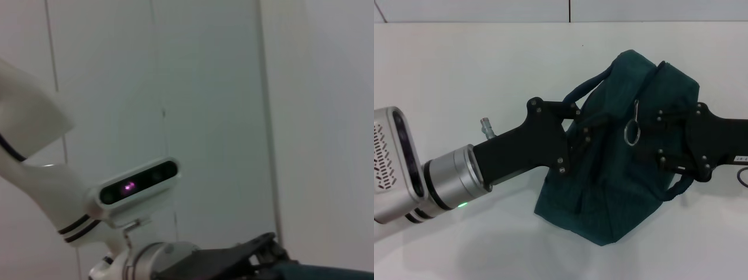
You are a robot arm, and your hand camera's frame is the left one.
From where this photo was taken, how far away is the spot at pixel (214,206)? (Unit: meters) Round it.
1.42 m.
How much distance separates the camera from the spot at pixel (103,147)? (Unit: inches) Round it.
56 in.
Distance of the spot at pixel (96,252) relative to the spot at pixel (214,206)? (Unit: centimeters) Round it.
44 cm.
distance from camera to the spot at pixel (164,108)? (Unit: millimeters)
1403 mm.
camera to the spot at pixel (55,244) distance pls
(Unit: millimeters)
1445 mm.
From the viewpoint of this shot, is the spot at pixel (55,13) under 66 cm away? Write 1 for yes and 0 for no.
0
